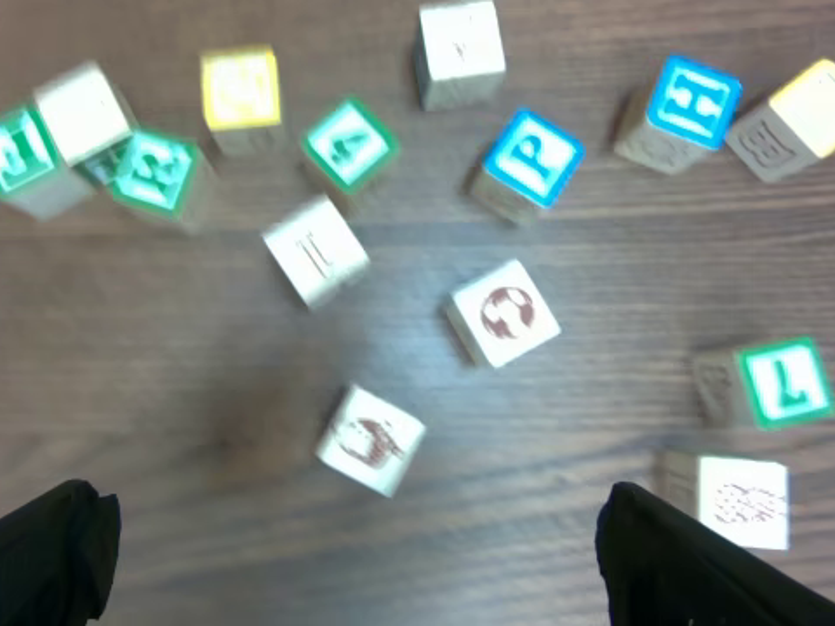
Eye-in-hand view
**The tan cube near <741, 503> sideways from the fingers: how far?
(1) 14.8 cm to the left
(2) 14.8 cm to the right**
(2)

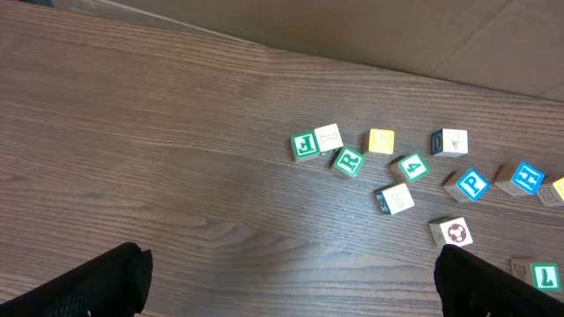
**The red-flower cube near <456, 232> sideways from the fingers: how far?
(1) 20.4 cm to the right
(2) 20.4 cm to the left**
(1)

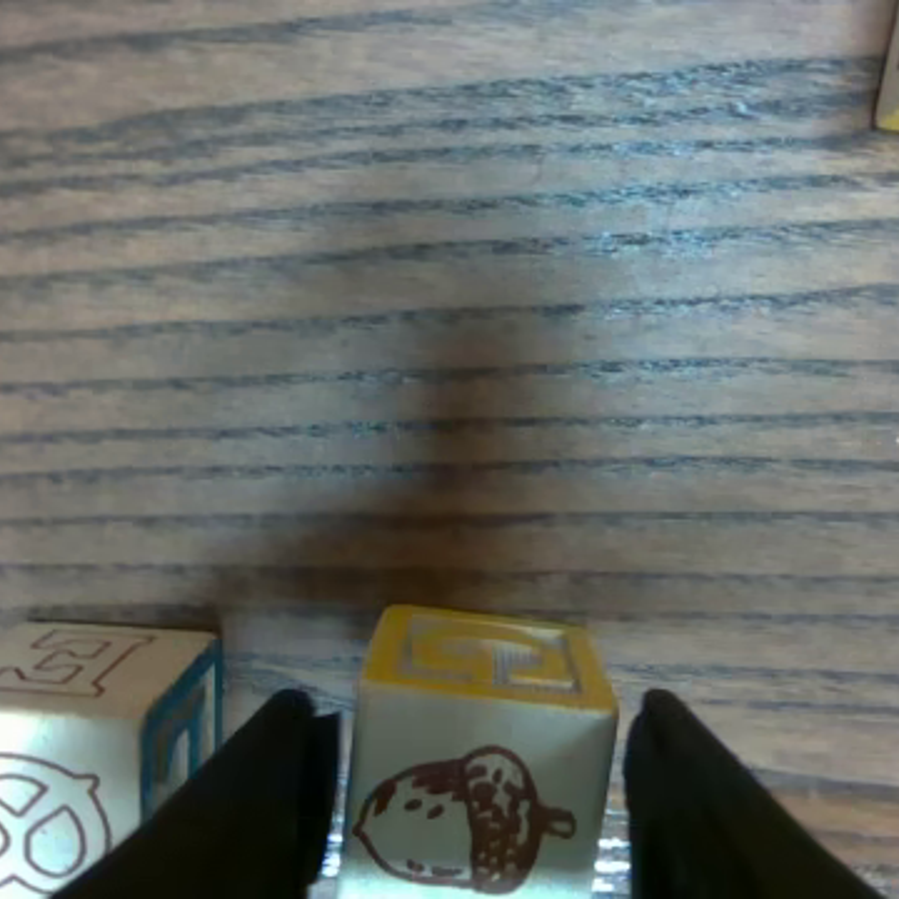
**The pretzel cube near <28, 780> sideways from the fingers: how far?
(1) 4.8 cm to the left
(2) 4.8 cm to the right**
(1)

